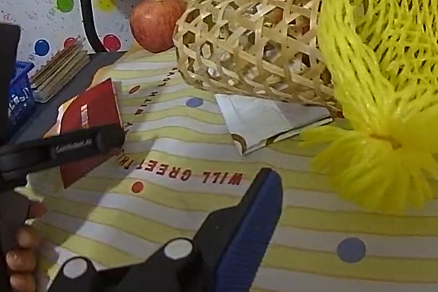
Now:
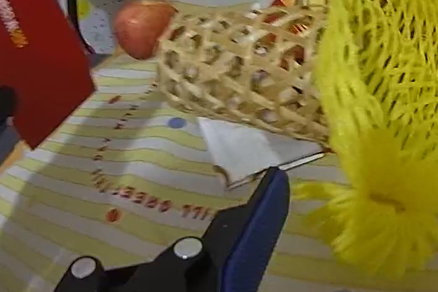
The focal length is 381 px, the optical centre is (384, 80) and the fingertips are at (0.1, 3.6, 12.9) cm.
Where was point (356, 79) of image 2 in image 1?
[353, 35]
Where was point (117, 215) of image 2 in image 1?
[141, 186]
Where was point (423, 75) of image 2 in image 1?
[418, 37]
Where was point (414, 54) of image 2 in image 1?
[411, 21]
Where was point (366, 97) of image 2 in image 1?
[362, 49]
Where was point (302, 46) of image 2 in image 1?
[307, 16]
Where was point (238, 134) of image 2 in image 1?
[253, 106]
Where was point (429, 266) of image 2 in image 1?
[433, 212]
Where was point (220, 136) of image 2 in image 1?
[236, 109]
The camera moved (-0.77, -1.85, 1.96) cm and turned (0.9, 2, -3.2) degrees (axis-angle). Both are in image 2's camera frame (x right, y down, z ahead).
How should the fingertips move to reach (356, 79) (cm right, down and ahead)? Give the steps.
Match in image 1: (353, 35)
Lens distortion: small
Corrected for the turn = (353, 35) rotated by (-0.9, -2, 3.2) degrees = (342, 39)
Shift in y = 39 − 79 = -40 px
Pixels from centre = 39 − 80 = -41 px
Depth = (focal length × move down − pixels from centre × move ahead) / shift = (381 × (-1.85) − (-41) × 1.96) / (-40) = (-704.85 − (-80.36)) / (-40) = -624.49 / (-40) = 15.6 cm
Right of the camera = (x − centre x) × depth / focal length = (356 − 384) × 15.6 / 381 = -1.1 cm
Down from the camera = (y − centre y) × depth / focal length = (79 − 80) × 15.6 / 381 = 0.0 cm
From the fingertips = (right, down, depth) − fingertips = (-1.1, 0.0, 15.6) − (0.1, 3.6, 12.9) = (-1.2, -3.6, 2.7) cm
Is that point where the fingertips would close? no
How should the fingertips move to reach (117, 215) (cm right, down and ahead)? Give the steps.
Match in image 1: (141, 186)
Lens distortion: too large to triangulate
Estimated depth ≈ 18.3 cm
Right of the camera ≈ -16.6 cm
Down from the camera ≈ 8.4 cm
From the fingertips = (right, down, depth) − fingertips = (-16.6, 8.4, 18.3) − (0.1, 3.6, 12.9) = (-16.7, 4.8, 5.4) cm
Is that point where the fingertips would close? no
